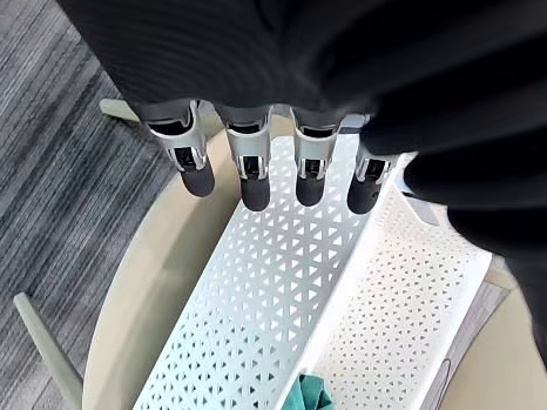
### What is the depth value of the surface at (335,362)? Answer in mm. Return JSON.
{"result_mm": 404}

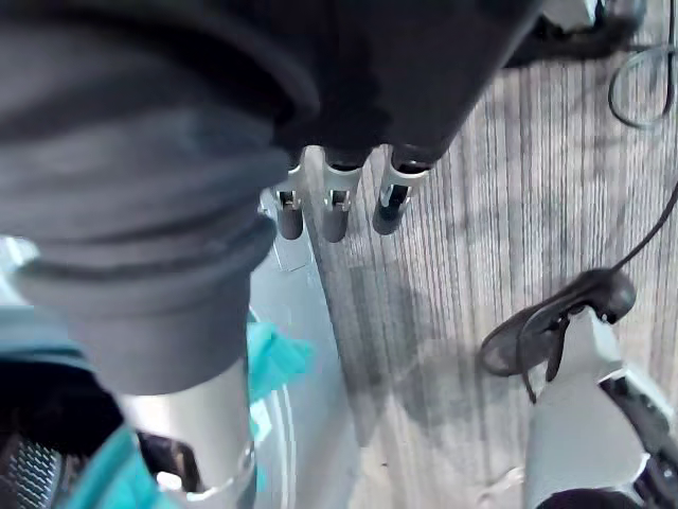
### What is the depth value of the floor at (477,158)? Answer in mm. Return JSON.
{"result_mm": 384}

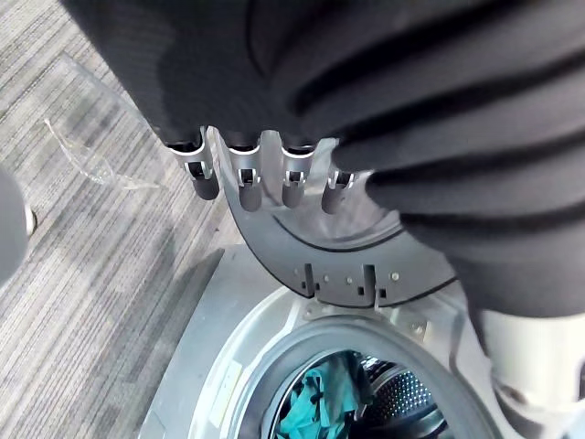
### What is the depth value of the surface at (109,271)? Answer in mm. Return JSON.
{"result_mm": 522}

